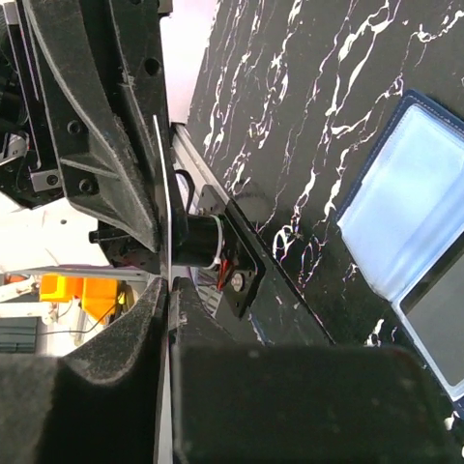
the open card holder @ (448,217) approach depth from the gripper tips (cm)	6.3
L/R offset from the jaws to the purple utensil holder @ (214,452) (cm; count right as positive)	Not in view
